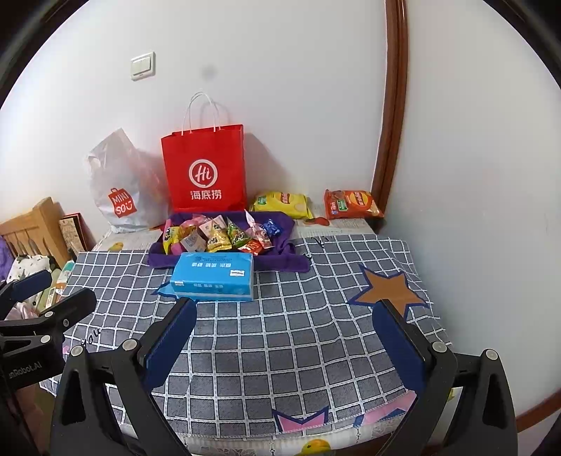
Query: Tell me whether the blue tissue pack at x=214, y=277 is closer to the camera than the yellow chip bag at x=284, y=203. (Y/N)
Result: Y
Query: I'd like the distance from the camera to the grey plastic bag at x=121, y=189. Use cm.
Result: 48.1
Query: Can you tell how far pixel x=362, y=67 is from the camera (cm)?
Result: 48.7
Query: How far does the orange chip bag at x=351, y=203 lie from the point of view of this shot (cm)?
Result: 67.5
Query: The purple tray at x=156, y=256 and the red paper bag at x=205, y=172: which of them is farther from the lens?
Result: red paper bag
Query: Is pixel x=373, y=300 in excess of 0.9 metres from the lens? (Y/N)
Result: N
